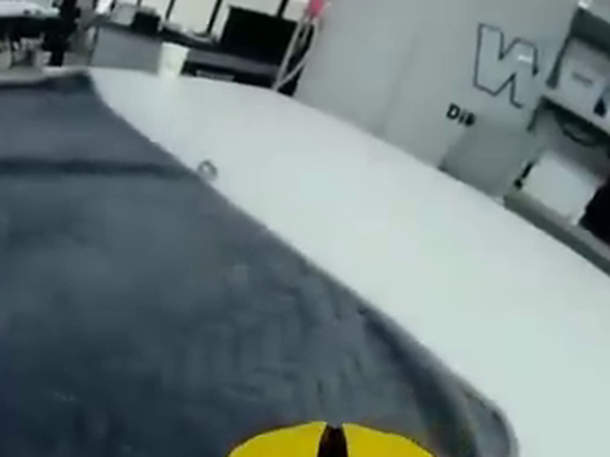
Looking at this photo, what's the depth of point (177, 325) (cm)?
Approx. 19.4 cm.
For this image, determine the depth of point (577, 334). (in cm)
Approx. 36.9 cm.
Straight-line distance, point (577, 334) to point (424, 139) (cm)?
Approx. 243.9 cm.
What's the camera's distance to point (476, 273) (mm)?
Approx. 415 mm.
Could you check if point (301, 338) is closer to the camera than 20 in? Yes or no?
Yes.
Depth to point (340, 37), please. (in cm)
Approx. 271.4 cm.
